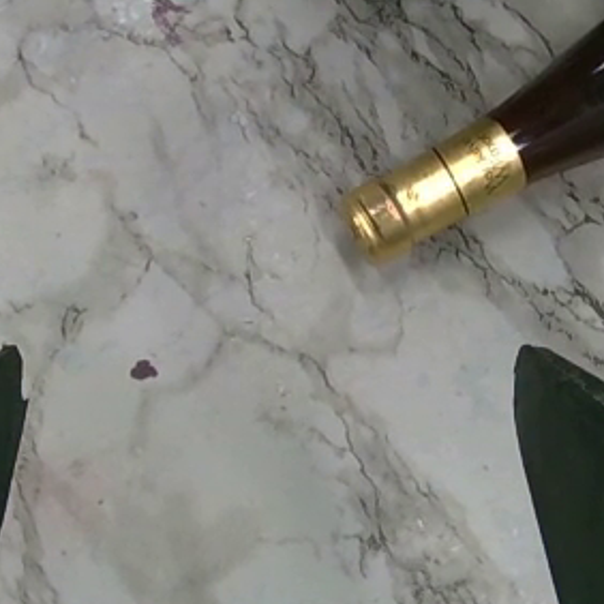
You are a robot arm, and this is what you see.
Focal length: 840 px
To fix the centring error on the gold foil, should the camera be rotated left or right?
Right.
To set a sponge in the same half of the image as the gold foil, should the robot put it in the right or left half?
Right.
